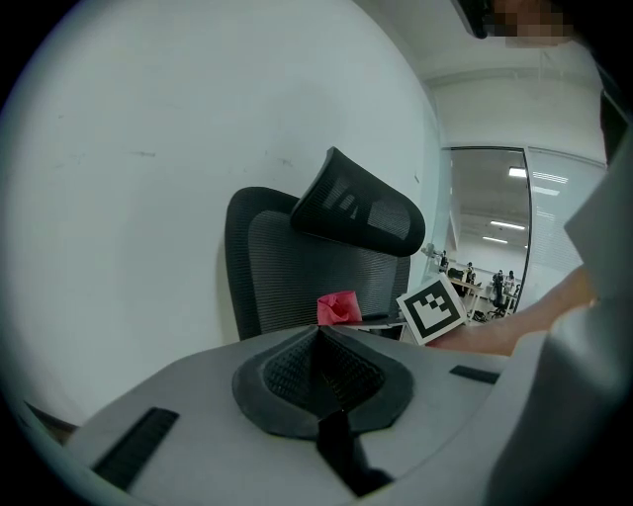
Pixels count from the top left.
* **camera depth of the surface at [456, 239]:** 4110 mm
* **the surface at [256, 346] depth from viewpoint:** 74 mm
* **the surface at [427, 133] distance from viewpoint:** 822 mm
